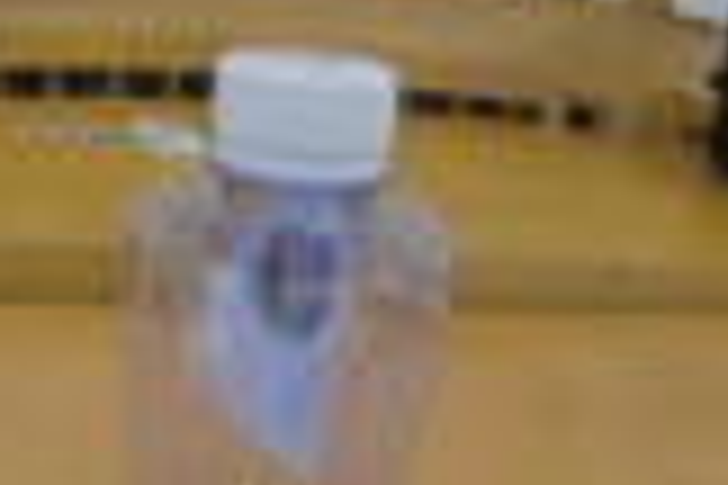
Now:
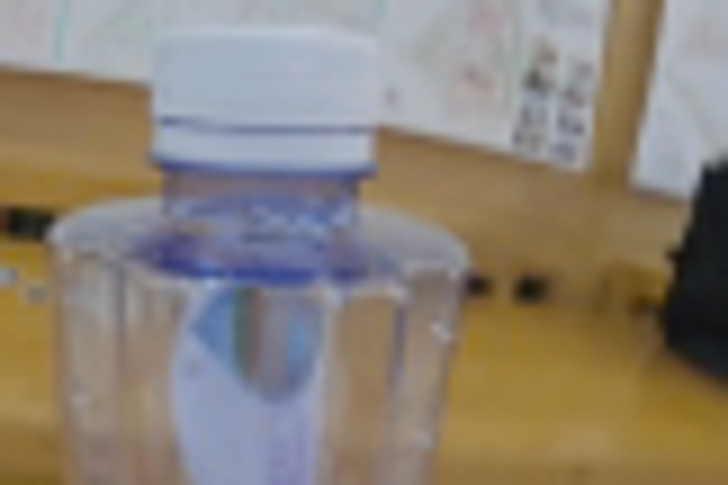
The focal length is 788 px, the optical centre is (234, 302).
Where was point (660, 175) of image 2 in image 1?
[701, 4]
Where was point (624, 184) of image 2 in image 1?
[667, 13]
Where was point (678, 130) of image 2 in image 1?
out of view
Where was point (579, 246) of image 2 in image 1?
[626, 74]
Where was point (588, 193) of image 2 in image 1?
[631, 22]
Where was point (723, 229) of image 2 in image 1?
out of view
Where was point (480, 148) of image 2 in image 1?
out of view
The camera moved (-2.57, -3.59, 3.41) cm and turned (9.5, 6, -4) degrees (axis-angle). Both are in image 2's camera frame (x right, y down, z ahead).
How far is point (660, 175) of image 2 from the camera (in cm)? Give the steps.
In image 1: (701, 4)
Lens distortion: too large to triangulate
Depth ≈ 103.5 cm
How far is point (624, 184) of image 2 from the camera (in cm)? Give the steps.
In image 1: (667, 13)
Lens distortion: too large to triangulate
Depth ≈ 103.3 cm
